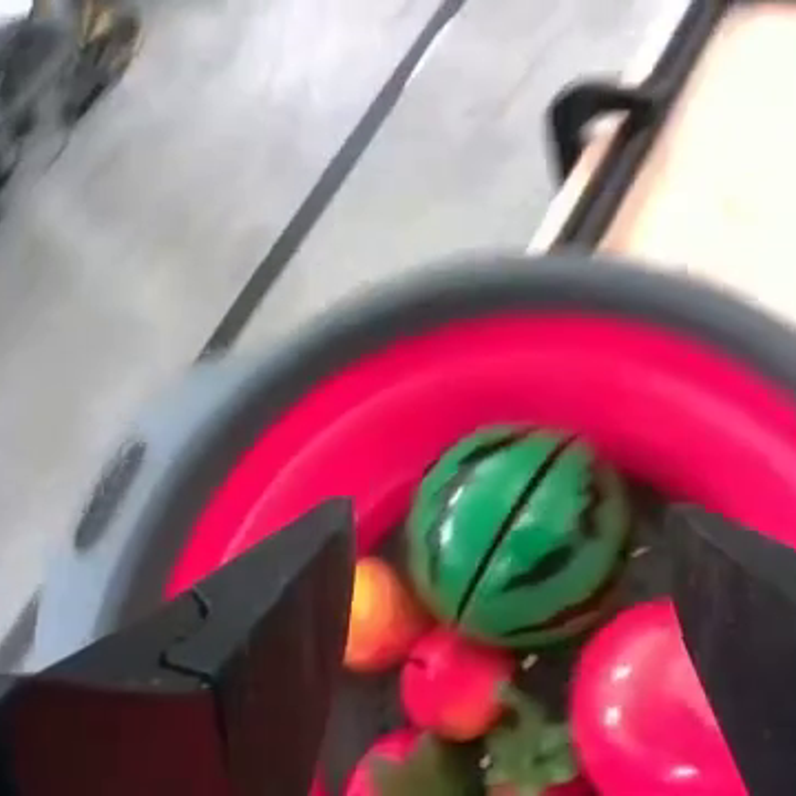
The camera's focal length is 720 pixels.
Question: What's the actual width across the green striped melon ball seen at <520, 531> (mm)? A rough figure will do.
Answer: 54 millimeters

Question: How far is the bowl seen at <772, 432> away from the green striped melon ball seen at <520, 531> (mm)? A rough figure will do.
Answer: 64 millimeters

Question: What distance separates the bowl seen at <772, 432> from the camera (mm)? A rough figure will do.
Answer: 168 millimeters

